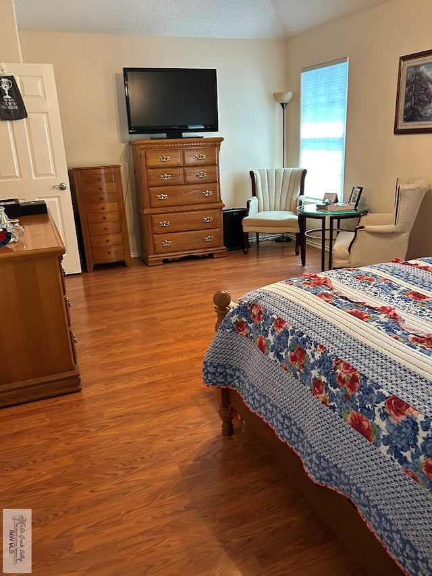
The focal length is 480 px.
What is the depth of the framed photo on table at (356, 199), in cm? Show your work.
Endpoints: (362, 186), (355, 209)
Physical span ≈ 24.2 cm
Span in the image = sqrt((362 - 355)^2 + (209 - 186)^2) = 24 px
Depth = focal length * physical span / span in the image = 480 * 24.2 / 24 = 484.0 cm
